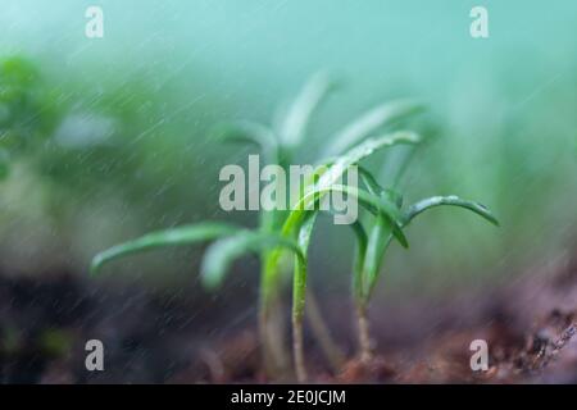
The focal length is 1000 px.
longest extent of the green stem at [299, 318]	2.0 centimeters
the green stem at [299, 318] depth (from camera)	16.3 centimeters
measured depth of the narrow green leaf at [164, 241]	14.9 centimeters
